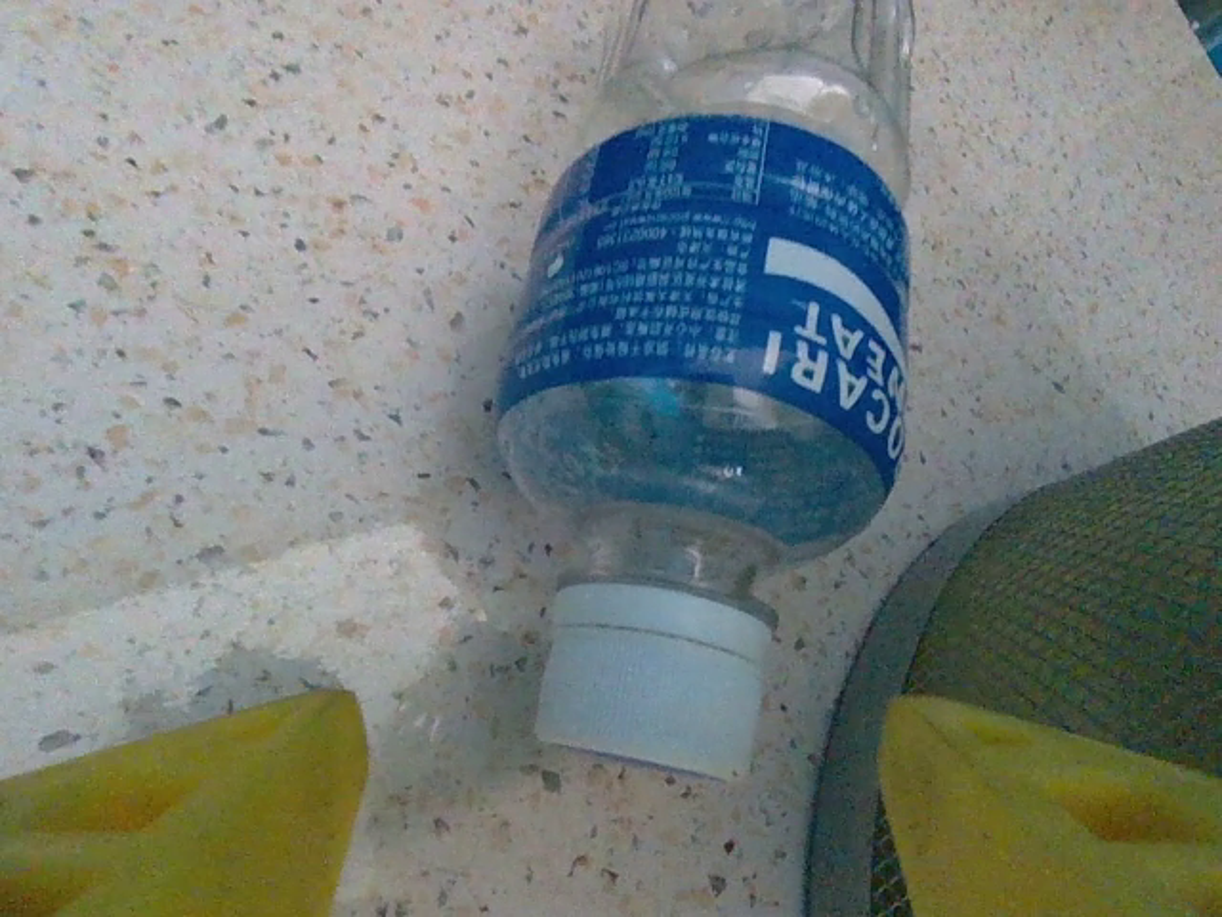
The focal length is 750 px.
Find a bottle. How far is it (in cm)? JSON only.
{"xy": [701, 383], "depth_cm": 9.1}
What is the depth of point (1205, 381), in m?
0.261
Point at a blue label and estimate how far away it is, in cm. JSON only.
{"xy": [715, 249], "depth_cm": 9.6}
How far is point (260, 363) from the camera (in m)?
0.127
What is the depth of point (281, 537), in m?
0.120
